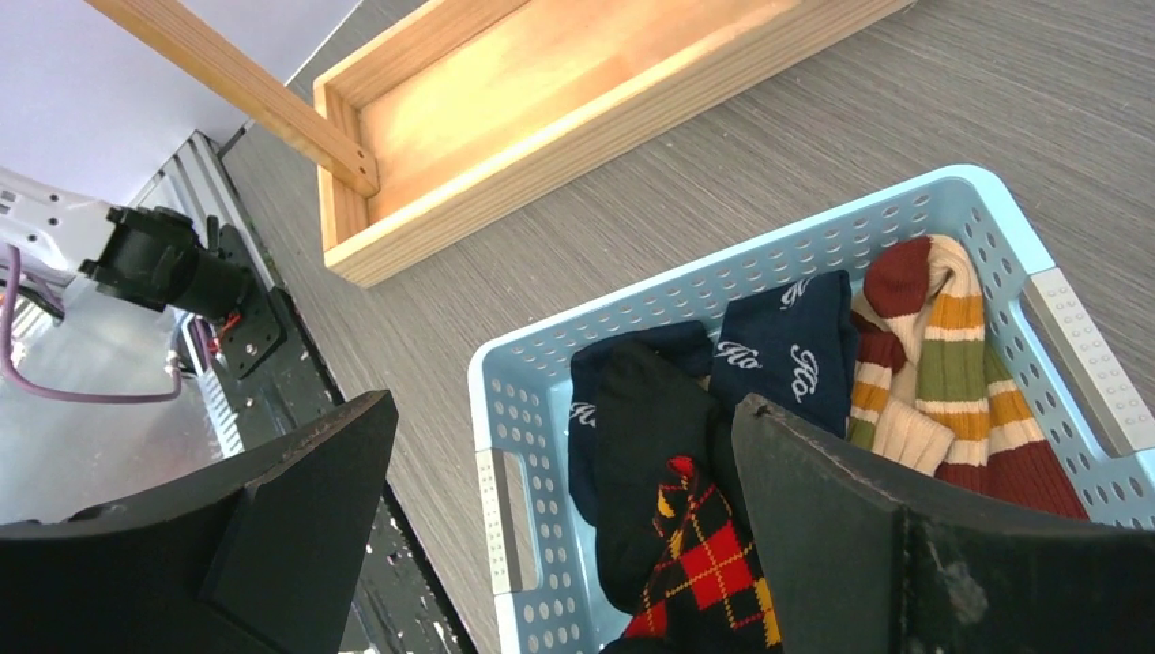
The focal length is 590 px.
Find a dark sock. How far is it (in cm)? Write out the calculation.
Position in the image: (787, 341)
Edge pixels: (721, 334), (854, 356)
Size in the image = √((854 − 721)² + (356 − 334)²) = 135 px
True size ≈ 7.8 cm
Depth = focal length × true size ÷ size in the image = 590 × 7.8 ÷ 135 = 34.1 cm
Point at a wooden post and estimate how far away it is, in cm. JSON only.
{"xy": [214, 53], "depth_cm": 42.9}
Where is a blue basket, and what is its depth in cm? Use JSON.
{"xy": [559, 616], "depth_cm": 33.7}
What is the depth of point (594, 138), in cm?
44.8
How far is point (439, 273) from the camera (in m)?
0.52
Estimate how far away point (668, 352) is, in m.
0.37
